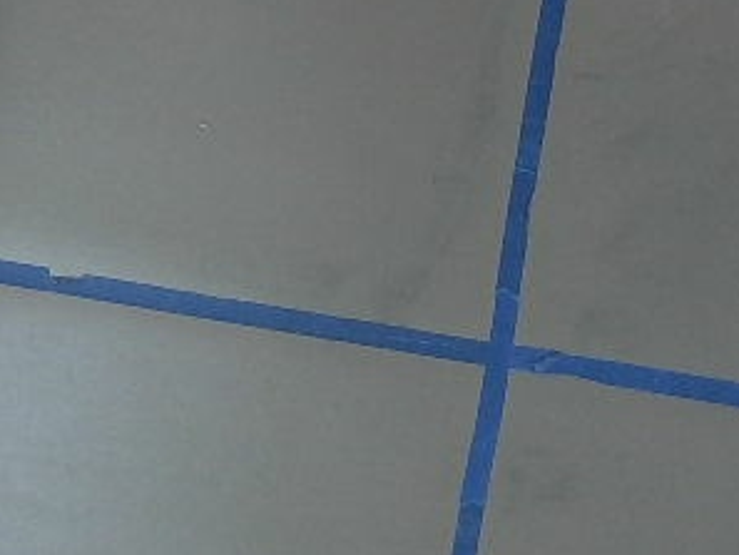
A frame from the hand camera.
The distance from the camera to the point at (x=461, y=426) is 48.7 centimeters.
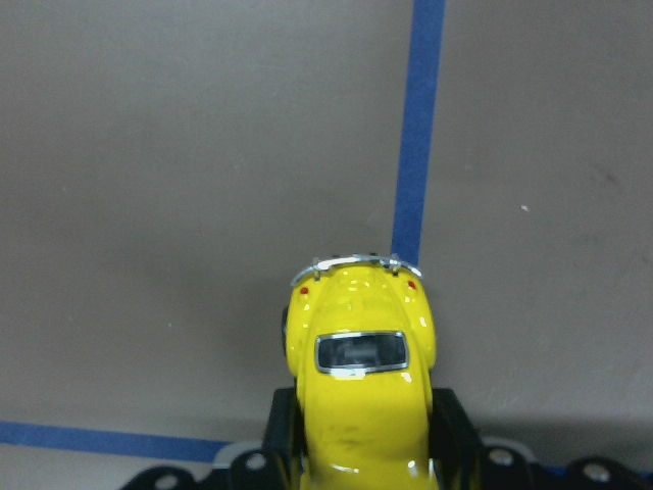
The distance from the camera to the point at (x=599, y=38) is 14.7 centimeters.
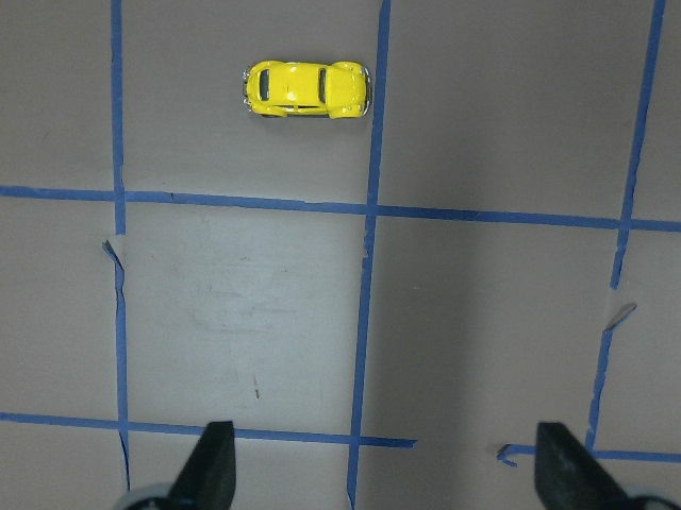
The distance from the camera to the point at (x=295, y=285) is 48.5 centimeters.
